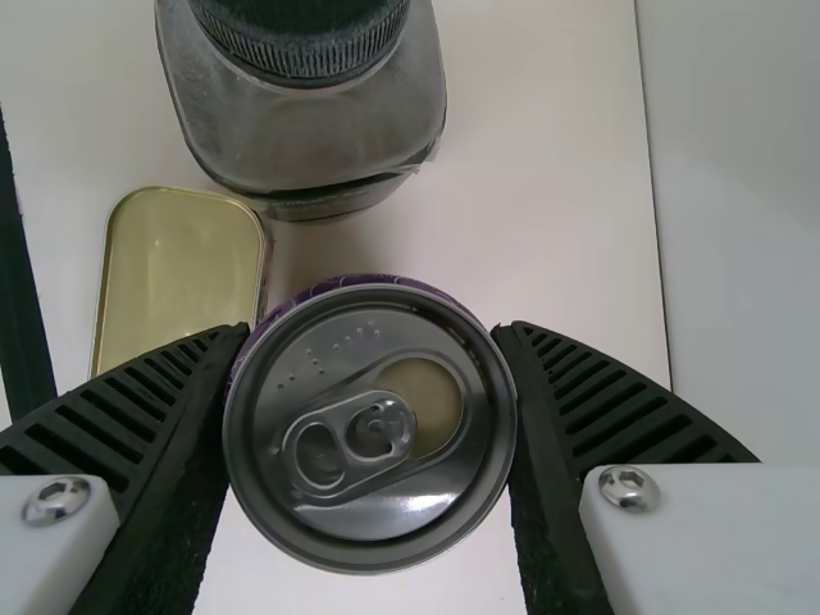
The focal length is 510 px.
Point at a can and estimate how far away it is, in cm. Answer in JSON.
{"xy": [368, 429], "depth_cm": 9.2}
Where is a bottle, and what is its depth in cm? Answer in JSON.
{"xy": [311, 101], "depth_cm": 10.0}
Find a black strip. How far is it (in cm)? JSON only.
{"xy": [23, 346], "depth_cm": 21.8}
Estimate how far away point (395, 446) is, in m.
0.091
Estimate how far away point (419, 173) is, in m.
0.242
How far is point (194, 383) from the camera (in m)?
0.095
